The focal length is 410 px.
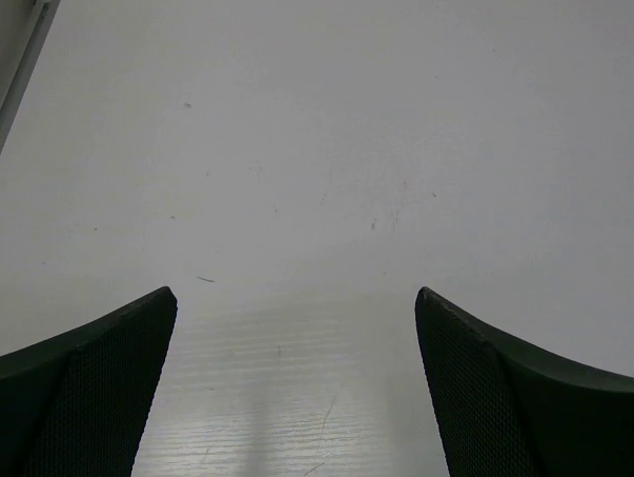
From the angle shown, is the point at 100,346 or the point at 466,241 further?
the point at 466,241

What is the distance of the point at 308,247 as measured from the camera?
0.262 m

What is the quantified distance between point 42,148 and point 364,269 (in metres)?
0.267

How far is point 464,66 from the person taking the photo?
13.68 inches

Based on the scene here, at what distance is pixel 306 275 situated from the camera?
0.828 feet

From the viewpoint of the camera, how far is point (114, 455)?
0.100m

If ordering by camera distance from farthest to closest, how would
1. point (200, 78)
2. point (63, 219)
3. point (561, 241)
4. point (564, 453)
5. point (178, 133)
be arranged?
point (200, 78) > point (178, 133) > point (63, 219) > point (561, 241) > point (564, 453)

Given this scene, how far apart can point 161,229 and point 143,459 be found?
0.139 metres

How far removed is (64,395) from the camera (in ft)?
0.263

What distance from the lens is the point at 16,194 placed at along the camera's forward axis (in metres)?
0.295

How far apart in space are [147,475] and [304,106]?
0.267 m

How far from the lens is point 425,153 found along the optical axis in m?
0.300

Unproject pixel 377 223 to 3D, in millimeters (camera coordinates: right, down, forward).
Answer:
(39, -9, 270)

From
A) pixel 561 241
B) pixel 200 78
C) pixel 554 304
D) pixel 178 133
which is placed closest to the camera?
pixel 554 304

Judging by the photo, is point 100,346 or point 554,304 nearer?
point 100,346

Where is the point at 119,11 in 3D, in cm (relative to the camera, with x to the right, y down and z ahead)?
(-20.0, -23.0, 41.5)

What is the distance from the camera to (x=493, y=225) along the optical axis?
0.266m

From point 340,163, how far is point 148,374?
0.210 metres

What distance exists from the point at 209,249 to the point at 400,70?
0.718 ft

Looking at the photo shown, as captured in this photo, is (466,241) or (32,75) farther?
(32,75)

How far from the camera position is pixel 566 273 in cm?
24.7

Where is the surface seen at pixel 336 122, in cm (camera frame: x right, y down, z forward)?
(1.5, -8.9, 31.9)

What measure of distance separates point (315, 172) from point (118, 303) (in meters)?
0.155
